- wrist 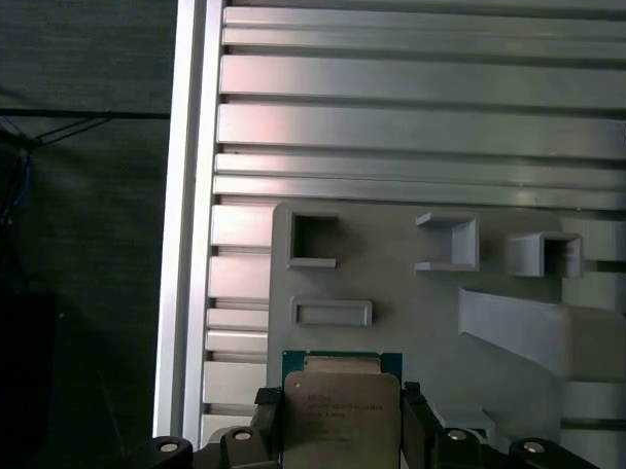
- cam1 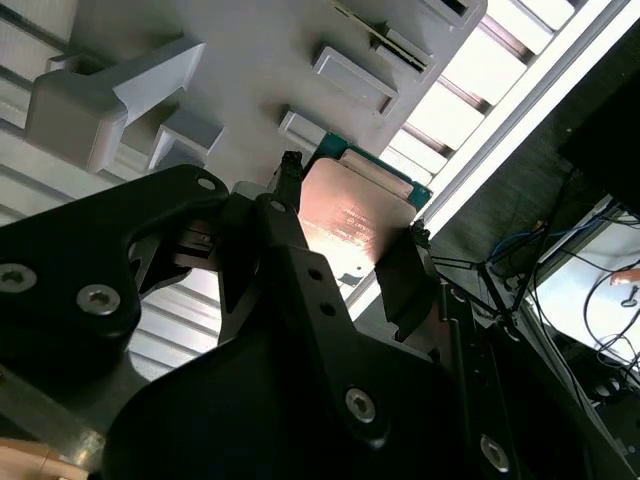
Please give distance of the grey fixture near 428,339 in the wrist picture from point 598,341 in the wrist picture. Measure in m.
approximately 0.145 metres
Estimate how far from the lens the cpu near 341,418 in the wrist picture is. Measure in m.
approximately 0.145 metres
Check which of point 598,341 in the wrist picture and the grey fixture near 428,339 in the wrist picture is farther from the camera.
the grey fixture near 428,339 in the wrist picture
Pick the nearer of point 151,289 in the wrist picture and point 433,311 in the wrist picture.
point 433,311 in the wrist picture
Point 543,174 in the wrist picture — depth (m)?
approximately 0.314 metres
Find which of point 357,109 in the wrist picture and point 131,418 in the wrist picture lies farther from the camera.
point 131,418 in the wrist picture
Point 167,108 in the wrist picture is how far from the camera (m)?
approximately 1.209 metres
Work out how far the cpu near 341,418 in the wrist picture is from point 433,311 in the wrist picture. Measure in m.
approximately 0.175 metres
